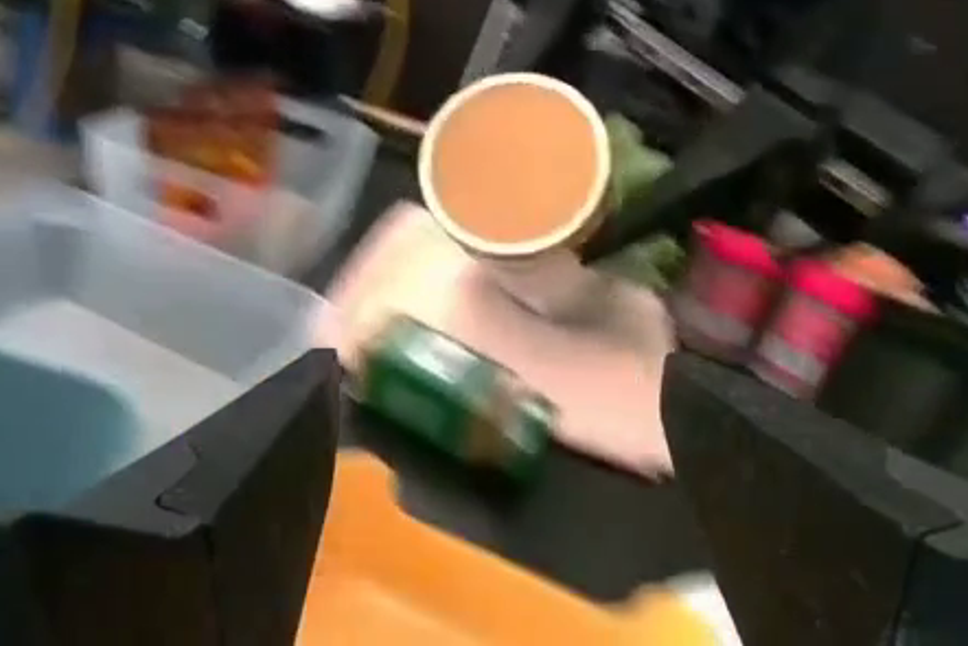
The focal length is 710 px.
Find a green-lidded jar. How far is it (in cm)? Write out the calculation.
Pixel: (439, 386)
Endpoints: (367, 348), (546, 449)
Size in pixels = √((546 - 367)² + (449 - 348)²) = 206 px
Physical size ≈ 10.6 cm
Distance = focal length · physical size / size in pixels = 710 · 10.6 / 206 = 36.5 cm
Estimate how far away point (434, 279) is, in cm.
53.5
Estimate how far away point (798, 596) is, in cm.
7.2
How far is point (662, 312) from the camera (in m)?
0.57
